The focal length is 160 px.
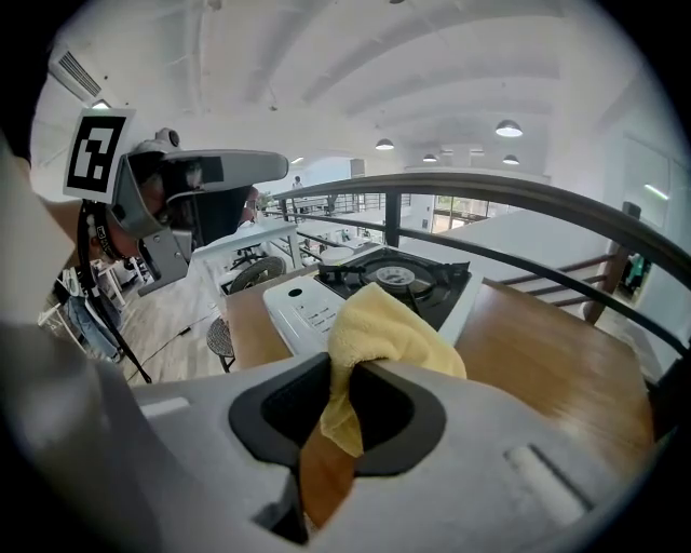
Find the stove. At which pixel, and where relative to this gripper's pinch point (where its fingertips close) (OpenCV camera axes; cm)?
(308, 308), offset (-4.1, -0.2, 11.8)

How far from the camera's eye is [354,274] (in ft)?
0.959

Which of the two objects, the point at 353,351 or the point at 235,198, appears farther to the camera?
the point at 235,198

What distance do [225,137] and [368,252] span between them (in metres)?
5.634

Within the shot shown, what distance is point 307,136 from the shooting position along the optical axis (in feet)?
13.118

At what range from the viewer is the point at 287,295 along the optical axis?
254 mm

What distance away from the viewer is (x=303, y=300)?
240 mm

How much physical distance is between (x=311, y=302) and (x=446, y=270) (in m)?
0.252

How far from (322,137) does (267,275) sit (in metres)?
5.261

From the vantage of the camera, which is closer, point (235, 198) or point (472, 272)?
point (235, 198)

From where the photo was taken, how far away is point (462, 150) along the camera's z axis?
3.858m

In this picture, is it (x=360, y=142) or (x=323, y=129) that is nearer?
(x=323, y=129)

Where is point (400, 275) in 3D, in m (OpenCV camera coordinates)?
(0.102, 0.006, 0.278)

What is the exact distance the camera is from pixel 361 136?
4.387m

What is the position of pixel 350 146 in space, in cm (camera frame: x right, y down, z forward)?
(27.6, -416.9, 460.5)

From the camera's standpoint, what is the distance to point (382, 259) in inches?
13.24

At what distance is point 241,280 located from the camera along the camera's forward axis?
0.924 metres

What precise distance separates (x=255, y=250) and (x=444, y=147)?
660.9cm

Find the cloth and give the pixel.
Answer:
(389,336)
